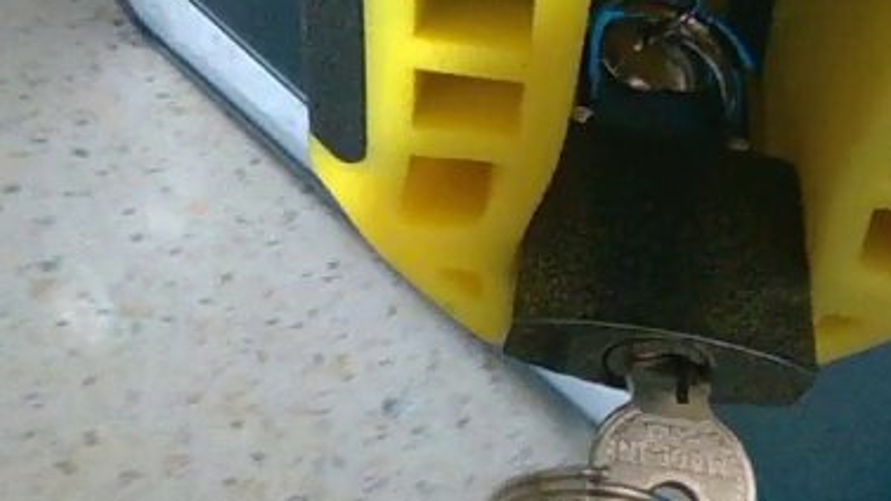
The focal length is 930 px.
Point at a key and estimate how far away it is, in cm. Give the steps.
Location: (662, 445)
Endpoints: (600, 428), (752, 474)
Size in pixels = √((752 − 600)² + (474 − 428)²) = 159 px
Physical size ≈ 1.5 cm
Distance = focal length × physical size / size in pixels = 930 × 1.5 / 159 = 8.8 cm
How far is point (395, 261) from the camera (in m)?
0.104
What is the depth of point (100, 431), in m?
0.198
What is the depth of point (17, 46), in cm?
22.2
